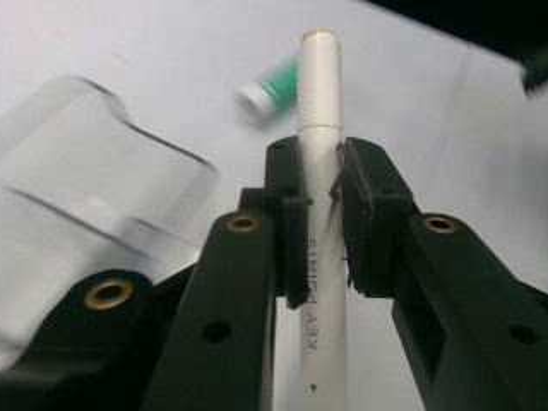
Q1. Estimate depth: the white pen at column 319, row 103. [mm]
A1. 102 millimeters

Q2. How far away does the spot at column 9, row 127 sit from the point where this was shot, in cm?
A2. 25.6 centimeters

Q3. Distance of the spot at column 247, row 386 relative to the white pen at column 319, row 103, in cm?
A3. 7.7 centimeters

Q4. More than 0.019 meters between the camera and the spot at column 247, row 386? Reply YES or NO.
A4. YES

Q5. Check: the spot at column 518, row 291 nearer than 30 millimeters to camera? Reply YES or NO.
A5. NO

